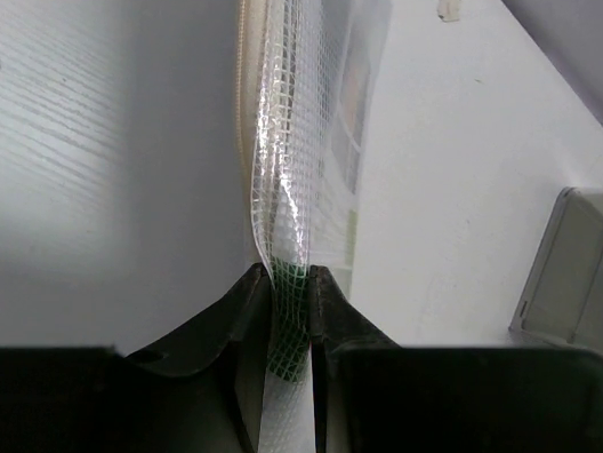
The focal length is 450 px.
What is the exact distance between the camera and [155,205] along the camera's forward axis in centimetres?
27.2

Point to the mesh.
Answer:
(304, 118)

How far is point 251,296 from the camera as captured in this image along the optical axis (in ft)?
0.365

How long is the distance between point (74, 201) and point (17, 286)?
0.175ft

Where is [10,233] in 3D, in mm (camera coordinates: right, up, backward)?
(-153, -4, -236)

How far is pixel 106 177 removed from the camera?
25.7 cm

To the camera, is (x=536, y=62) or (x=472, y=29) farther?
(x=536, y=62)

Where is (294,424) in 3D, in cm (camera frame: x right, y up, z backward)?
(-0.3, -7.1, -16.0)

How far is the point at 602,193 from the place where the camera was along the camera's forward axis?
0.457 m

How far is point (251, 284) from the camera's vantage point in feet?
0.399

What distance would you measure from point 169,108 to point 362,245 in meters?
0.176

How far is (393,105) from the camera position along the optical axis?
0.360 meters

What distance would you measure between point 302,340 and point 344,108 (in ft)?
0.726

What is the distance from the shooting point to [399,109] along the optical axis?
36.3 centimetres

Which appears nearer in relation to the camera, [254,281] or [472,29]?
[254,281]

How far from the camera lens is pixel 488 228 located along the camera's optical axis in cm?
43.6

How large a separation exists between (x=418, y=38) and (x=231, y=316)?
34.1 cm

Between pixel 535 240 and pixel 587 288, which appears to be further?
pixel 535 240
